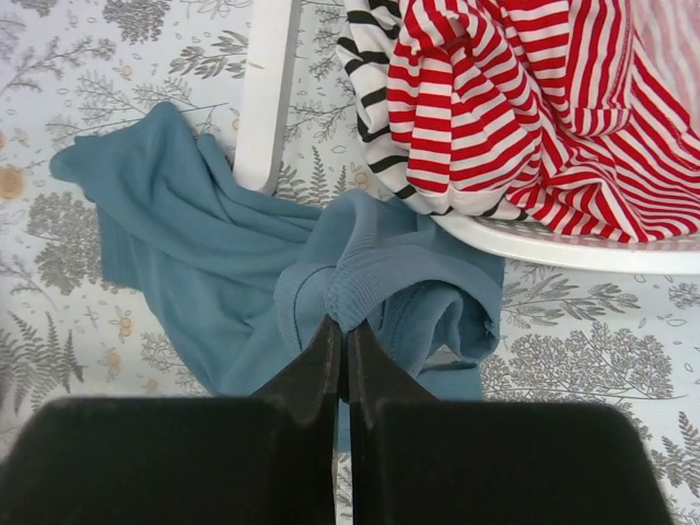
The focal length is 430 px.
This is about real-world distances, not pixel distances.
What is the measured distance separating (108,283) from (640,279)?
415 millimetres

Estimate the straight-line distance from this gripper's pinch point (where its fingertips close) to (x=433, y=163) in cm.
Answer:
8.7

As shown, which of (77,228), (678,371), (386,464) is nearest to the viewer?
(386,464)

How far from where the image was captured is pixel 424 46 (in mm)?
167

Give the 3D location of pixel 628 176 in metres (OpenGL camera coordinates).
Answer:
(0.167, 0.055, -0.256)

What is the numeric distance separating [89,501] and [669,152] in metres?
0.330

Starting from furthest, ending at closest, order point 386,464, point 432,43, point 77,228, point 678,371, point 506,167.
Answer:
point 77,228, point 678,371, point 506,167, point 432,43, point 386,464

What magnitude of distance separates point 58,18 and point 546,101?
0.389 meters

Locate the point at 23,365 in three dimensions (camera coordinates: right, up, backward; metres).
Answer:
(-0.305, -0.092, -0.396)

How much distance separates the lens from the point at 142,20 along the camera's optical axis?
0.340 m

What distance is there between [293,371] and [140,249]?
292 mm

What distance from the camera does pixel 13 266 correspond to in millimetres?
387

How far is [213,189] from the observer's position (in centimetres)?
31.4

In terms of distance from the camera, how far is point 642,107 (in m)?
0.254

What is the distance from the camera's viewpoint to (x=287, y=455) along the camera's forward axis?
41 millimetres

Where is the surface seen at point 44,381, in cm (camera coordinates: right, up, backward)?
(-28.4, -10.5, -39.3)

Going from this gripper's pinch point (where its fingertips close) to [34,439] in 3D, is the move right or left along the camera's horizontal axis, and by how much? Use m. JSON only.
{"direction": "left", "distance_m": 0.023}

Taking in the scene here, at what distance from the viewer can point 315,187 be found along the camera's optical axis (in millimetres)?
325

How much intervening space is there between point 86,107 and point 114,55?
0.049 metres

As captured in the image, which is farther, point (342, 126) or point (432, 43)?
point (342, 126)

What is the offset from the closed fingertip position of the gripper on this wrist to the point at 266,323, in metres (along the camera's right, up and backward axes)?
(-0.058, -0.021, -0.157)

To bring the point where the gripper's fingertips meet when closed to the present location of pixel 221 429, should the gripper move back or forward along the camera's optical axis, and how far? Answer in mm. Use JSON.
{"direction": "back", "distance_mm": 117}

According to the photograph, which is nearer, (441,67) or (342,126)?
(441,67)

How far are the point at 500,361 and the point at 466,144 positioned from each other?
0.609 ft

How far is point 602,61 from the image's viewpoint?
0.225 metres

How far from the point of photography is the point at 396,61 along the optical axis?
0.580 ft

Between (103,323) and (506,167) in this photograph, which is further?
(103,323)
